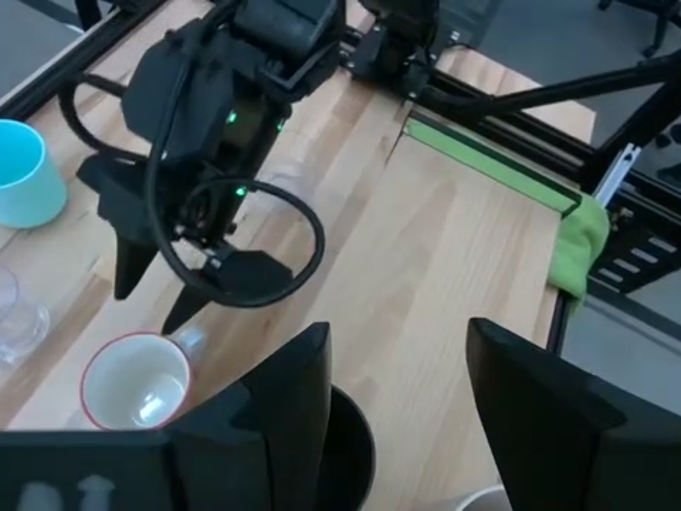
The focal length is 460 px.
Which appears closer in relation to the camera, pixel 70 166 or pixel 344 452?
pixel 344 452

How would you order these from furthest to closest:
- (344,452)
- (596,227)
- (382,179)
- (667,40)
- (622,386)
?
(667,40) > (622,386) > (596,227) > (382,179) > (344,452)

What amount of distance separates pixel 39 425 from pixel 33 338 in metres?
0.09

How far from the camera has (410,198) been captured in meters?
0.46

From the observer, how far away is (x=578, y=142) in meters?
0.73

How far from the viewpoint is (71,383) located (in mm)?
463

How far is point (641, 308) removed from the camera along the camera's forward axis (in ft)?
5.52

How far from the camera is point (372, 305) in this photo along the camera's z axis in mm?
404

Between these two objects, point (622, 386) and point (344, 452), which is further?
point (622, 386)

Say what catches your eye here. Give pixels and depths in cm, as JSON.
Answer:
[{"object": "mug", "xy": [139, 382], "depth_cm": 38.3}]

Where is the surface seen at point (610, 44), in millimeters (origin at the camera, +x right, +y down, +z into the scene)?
(1431, -1116, 2374)

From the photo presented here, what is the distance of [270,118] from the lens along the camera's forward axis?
13.55 inches

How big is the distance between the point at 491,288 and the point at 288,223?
27.4cm

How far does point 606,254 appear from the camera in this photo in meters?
0.81

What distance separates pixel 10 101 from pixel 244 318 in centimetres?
39.8

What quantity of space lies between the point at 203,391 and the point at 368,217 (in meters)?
0.25

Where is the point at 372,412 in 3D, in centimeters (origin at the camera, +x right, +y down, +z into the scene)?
(2.5, 12.4, 36.2)

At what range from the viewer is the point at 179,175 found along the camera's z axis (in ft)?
0.97
